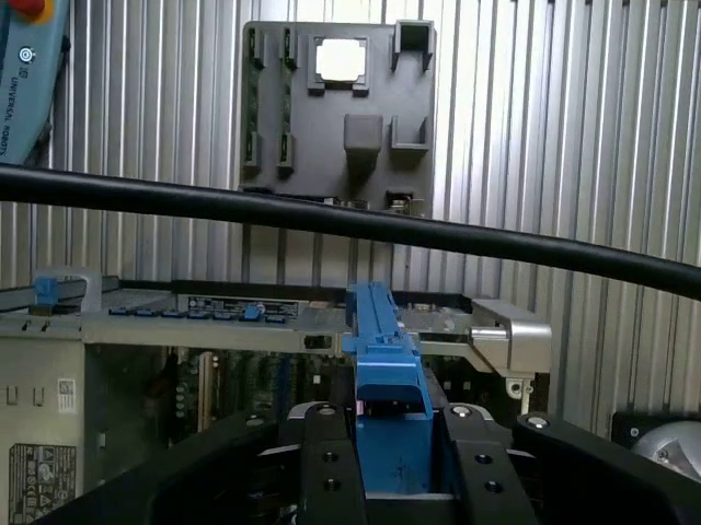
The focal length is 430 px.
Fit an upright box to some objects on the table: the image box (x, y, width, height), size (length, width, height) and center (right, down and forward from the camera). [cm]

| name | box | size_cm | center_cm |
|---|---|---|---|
| gray plastic tray | [241, 21, 195, 191] | [20.0, 19.6, 14.7] | [-1.2, -15.2, 39.7] |

